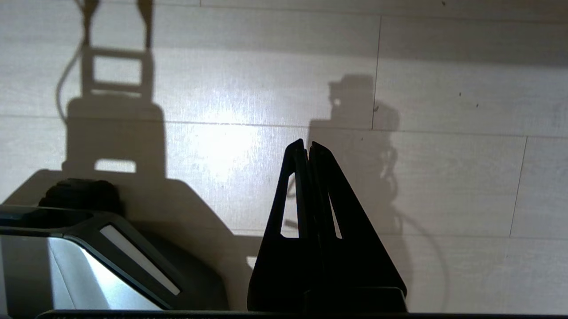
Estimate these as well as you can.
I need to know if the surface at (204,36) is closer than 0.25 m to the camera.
No.
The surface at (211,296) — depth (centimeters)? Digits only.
47.3
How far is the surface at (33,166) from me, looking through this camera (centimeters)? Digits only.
52.8
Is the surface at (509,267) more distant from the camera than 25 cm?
Yes.
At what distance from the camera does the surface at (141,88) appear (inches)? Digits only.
20.0
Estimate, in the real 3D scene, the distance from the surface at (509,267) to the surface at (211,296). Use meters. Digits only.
0.579
